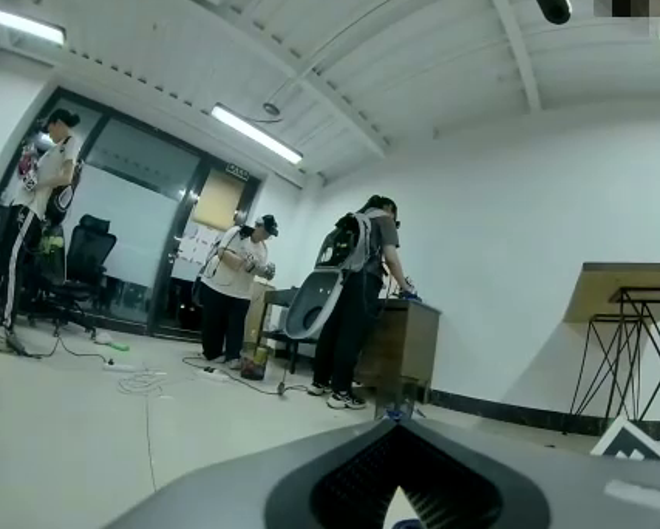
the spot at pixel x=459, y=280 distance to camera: 162 cm
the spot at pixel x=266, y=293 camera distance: 299 cm
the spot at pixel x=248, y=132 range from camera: 266 cm
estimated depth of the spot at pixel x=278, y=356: 300 cm
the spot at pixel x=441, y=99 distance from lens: 209 cm
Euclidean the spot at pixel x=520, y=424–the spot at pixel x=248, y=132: 373 cm
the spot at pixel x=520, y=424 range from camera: 90 cm
